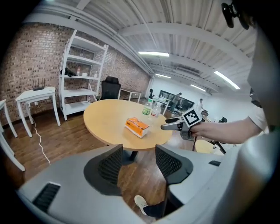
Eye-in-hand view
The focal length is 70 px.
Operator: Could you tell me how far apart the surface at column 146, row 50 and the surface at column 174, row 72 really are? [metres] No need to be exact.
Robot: About 2.4 m
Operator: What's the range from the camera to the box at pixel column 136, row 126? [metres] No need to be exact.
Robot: About 0.4 m
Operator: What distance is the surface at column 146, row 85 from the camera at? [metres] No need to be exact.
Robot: About 6.0 m
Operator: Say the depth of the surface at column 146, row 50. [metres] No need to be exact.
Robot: About 2.5 m
